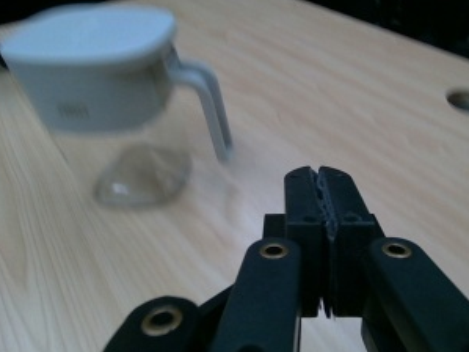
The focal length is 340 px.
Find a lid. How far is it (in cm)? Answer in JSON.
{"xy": [77, 35], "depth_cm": 18.8}
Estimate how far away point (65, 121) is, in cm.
18.8
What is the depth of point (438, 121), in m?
0.326
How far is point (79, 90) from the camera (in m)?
0.176
